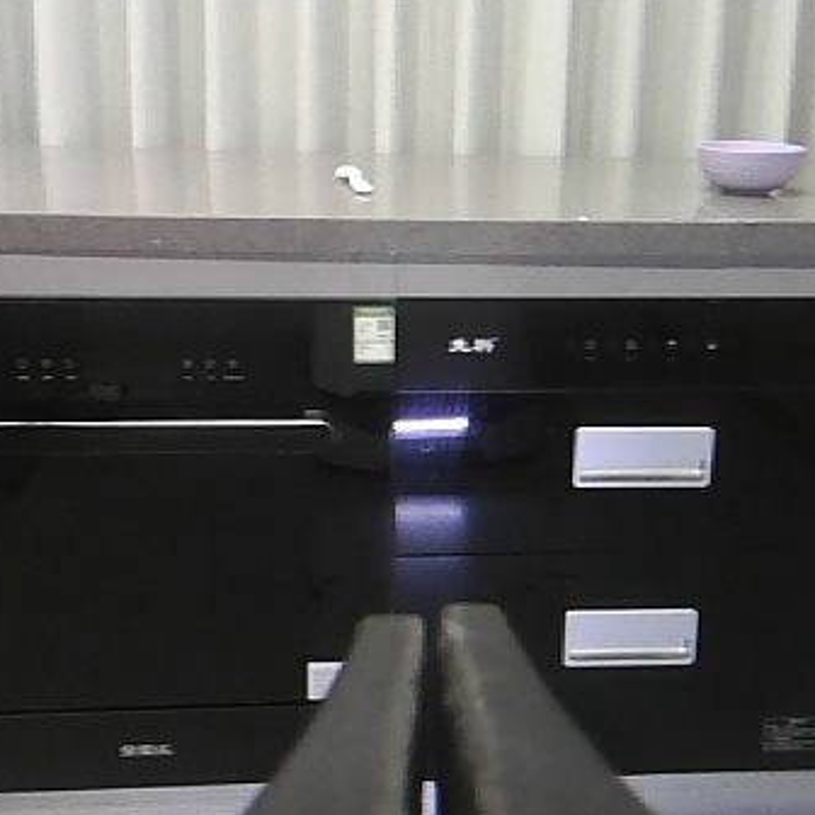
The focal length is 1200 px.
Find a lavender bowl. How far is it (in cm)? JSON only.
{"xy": [755, 166], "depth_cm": 146.3}
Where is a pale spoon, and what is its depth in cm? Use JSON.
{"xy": [355, 175], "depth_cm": 153.0}
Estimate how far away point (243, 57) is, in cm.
186.7
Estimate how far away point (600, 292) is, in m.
1.34
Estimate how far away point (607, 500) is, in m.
1.42
